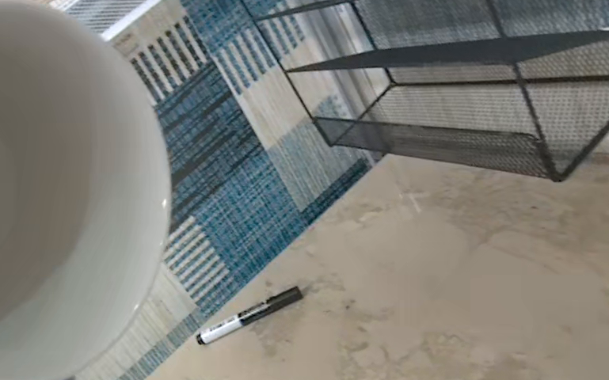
What depth would a depth sensor at the camera report for the spot at column 394, row 337?
[1] 38 in
[2] 11 in
[3] 70 in
[4] 20 in
-> [4] 20 in
camera to the spot at column 286, row 219 distance pls
[1] 33 in
[2] 48 in
-> [1] 33 in
How far from the spot at column 595, row 271 is the spot at column 111, row 273?
[1] 17 in
[2] 4 in
[3] 8 in
[4] 2 in
-> [1] 17 in
What's the extra depth of the spot at column 595, row 271 beyond the spot at column 111, row 273?
[1] 22 in
[2] 13 in
-> [2] 13 in
Depth order question: does the spot at column 117, row 108 come after the spot at column 490, row 17 going away from the camera?
[1] No
[2] Yes
-> [1] No
